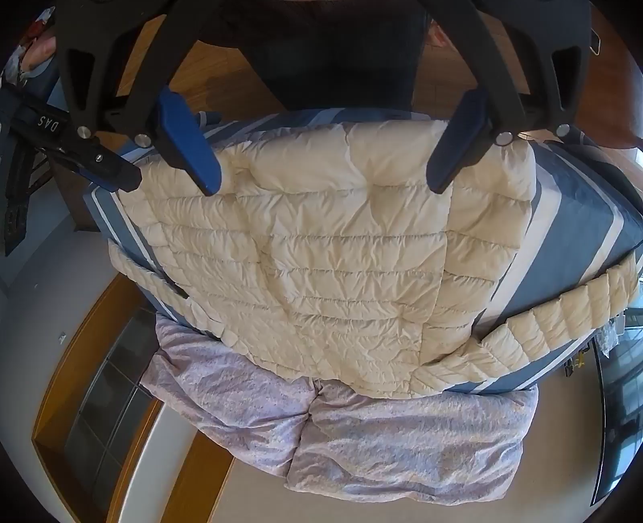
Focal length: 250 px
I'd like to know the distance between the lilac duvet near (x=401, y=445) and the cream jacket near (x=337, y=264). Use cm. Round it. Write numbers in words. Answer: Fifty-two centimetres.
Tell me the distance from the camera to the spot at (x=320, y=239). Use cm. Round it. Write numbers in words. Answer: Twenty-seven centimetres.
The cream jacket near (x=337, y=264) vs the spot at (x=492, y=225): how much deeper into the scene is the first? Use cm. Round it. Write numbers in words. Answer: Eight centimetres.
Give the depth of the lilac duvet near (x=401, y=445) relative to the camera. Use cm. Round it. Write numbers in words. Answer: Forty-six centimetres.
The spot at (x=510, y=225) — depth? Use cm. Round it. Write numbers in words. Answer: Eighteen centimetres.
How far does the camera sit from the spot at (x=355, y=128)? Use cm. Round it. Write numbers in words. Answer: Eighteen centimetres.
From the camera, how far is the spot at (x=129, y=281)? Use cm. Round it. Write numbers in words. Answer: One hundred forty-four centimetres.
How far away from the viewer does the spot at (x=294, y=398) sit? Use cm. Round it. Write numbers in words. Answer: Fifty-nine centimetres.
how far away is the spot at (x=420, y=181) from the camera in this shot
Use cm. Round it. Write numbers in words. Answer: Twenty centimetres.
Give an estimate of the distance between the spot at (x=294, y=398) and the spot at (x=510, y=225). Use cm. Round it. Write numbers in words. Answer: Sixty-three centimetres.
